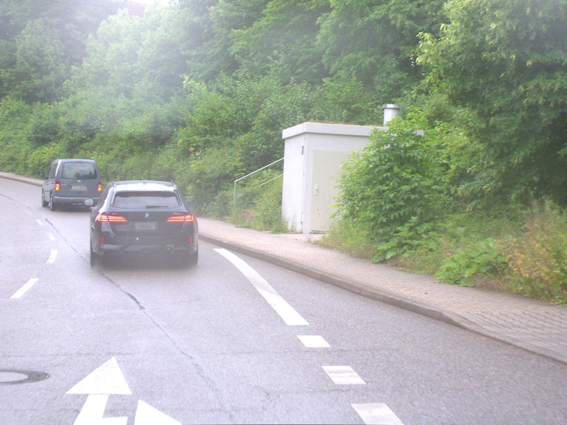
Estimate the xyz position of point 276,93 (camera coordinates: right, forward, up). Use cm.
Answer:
(-21, 4009, 390)

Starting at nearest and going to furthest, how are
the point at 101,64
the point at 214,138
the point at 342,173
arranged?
the point at 342,173
the point at 214,138
the point at 101,64

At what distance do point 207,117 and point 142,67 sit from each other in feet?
86.3

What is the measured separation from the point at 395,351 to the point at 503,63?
8.78m

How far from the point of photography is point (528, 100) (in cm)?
1875

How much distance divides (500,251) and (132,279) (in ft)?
20.3

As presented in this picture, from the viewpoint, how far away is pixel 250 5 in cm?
5636

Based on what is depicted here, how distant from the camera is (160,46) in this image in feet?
208

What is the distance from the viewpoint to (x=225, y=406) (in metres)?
8.74

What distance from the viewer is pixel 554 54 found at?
18421mm

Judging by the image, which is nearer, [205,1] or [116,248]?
[116,248]

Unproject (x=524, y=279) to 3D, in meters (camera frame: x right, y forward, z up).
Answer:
(3.21, 16.19, -0.89)

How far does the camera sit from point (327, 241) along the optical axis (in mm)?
26178

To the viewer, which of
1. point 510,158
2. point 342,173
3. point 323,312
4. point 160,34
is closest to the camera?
point 323,312

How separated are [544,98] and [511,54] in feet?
2.74

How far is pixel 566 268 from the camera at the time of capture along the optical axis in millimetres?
15321

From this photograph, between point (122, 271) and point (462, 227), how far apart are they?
6.04 m

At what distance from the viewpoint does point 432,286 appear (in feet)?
56.5

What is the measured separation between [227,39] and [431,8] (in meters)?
17.9

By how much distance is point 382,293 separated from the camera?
16.4 metres

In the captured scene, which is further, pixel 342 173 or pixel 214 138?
pixel 214 138

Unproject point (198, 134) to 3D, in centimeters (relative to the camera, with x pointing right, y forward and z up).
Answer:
(-308, 4391, 280)

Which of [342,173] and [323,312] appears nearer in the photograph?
[323,312]
